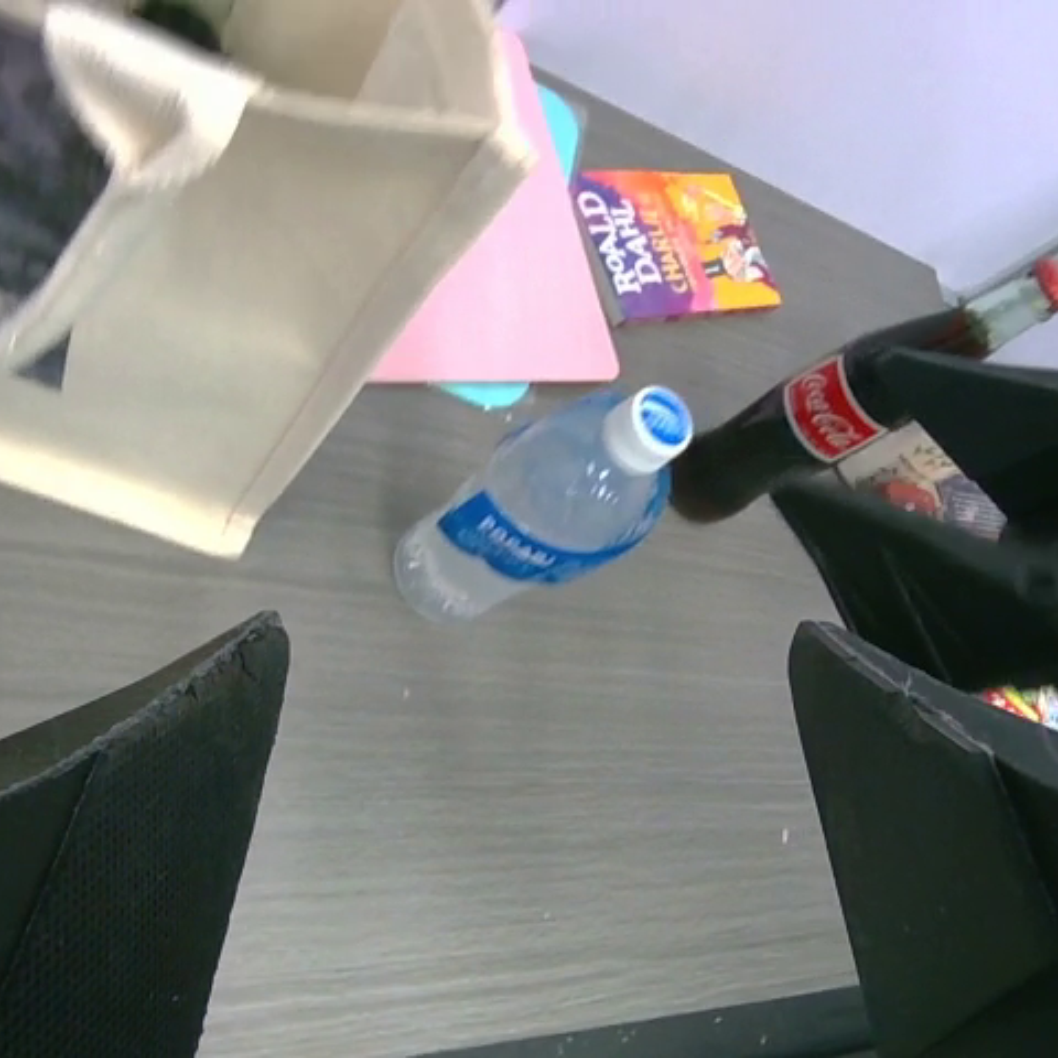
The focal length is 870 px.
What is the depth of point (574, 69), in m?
0.71
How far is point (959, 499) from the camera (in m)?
0.79
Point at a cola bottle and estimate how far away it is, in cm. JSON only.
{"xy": [832, 408], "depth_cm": 50.4}
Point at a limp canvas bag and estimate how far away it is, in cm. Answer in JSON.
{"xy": [287, 177], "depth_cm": 21.1}
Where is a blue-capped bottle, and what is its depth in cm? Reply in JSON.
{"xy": [567, 497], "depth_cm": 36.7}
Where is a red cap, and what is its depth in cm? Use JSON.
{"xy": [1056, 285], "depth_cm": 41.8}
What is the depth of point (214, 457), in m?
0.38
